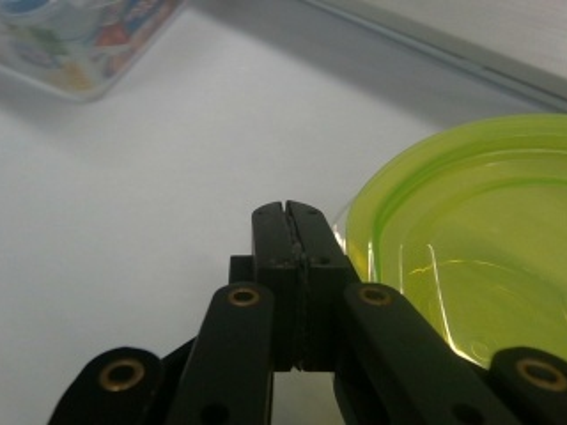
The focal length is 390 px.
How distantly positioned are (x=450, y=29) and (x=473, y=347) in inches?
5.92

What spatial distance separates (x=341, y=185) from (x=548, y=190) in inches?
3.07

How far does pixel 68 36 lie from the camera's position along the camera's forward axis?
0.580ft

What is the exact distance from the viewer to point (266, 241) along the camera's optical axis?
0.289 ft

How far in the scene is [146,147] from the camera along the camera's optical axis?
19.6 centimetres

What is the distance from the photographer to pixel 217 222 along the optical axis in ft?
0.569

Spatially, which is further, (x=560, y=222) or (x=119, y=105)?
(x=119, y=105)

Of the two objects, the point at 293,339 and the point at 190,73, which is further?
the point at 190,73

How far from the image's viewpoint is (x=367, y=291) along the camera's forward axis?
0.242ft

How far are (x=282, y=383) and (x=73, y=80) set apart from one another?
0.188 metres

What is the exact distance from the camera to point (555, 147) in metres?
0.157

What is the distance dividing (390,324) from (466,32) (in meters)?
0.181

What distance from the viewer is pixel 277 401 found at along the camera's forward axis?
140mm

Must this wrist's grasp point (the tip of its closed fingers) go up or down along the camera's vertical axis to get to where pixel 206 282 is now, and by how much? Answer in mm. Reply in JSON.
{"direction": "down", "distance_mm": 23}

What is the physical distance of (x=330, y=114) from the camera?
0.196 metres

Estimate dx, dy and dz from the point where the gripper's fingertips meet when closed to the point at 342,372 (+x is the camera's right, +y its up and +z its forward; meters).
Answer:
(0.012, -0.024, -0.039)

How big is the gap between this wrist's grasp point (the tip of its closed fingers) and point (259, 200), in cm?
6.6

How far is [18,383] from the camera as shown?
14.7 cm

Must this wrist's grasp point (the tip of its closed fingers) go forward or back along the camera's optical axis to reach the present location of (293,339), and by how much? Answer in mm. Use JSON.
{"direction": "back", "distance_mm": 33}

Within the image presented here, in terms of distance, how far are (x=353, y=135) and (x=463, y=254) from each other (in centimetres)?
7.5

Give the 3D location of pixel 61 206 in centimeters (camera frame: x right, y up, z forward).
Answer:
(-11.1, 0.3, 18.4)

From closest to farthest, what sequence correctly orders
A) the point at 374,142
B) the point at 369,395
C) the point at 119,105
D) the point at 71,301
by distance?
the point at 369,395, the point at 71,301, the point at 374,142, the point at 119,105

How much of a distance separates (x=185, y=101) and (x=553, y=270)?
180 mm

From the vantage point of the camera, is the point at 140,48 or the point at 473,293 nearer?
the point at 473,293

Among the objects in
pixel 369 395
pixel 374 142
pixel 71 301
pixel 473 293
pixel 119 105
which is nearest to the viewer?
pixel 369 395

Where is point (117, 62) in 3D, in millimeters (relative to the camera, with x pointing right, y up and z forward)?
(-94, 85, 211)

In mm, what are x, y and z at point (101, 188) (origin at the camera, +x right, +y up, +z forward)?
(-91, 12, 186)
